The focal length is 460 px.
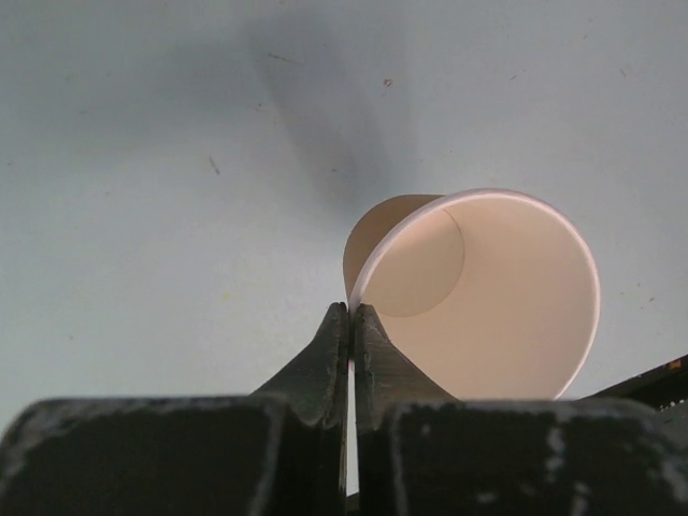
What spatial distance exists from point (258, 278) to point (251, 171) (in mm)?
62

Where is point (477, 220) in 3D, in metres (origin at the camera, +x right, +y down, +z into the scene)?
(0.059, -0.016, 0.203)

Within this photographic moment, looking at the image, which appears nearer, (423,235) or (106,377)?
(423,235)

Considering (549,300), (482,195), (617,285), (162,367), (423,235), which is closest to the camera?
(482,195)

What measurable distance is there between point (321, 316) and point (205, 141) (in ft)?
0.39

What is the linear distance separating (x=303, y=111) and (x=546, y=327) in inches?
6.47

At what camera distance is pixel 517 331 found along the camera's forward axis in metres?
0.19

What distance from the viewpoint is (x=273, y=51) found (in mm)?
241

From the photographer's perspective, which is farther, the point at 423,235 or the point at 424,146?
the point at 424,146

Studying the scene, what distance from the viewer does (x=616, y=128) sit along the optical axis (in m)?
0.28

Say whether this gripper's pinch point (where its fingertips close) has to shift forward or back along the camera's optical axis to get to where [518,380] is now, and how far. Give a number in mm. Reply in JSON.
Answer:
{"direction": "forward", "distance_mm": 24}

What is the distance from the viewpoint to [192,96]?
242 mm

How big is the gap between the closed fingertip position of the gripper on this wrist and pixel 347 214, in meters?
0.13

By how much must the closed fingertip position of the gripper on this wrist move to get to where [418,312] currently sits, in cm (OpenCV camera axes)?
(3.5, 0.9, 8.6)

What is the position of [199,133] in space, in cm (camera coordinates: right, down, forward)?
(-7.6, -6.6, 24.7)

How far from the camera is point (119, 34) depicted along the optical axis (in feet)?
0.76

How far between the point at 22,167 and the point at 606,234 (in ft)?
1.12

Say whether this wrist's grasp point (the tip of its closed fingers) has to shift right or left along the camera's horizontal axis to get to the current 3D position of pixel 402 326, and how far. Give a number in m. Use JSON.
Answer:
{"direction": "right", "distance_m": 0.026}

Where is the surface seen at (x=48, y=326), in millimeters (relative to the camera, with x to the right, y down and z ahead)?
(-165, 38, 261)

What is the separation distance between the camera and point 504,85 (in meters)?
0.26

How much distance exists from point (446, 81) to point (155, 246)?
7.36 inches

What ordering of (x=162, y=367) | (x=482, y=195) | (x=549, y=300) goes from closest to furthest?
1. (x=482, y=195)
2. (x=549, y=300)
3. (x=162, y=367)

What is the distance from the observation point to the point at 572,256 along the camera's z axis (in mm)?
156

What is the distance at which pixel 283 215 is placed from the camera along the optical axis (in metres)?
0.26

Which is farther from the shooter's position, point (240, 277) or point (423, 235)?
point (240, 277)

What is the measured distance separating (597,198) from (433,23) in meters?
0.15

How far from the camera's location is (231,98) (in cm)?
24.4
